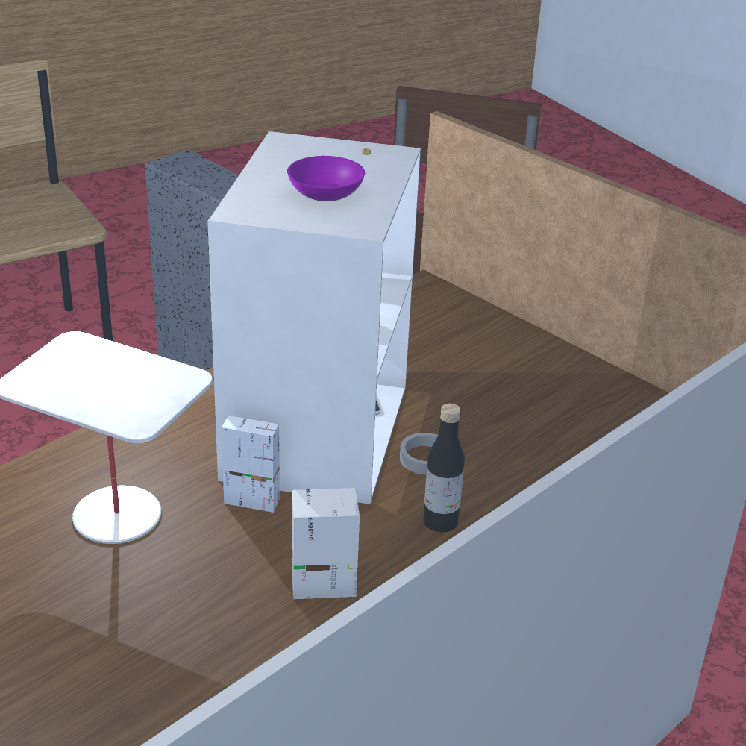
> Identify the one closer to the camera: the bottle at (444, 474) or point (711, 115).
the bottle at (444, 474)
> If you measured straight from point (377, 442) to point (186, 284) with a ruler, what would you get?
1.43 metres
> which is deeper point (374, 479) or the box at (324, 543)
point (374, 479)
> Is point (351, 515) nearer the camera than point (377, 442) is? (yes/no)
yes
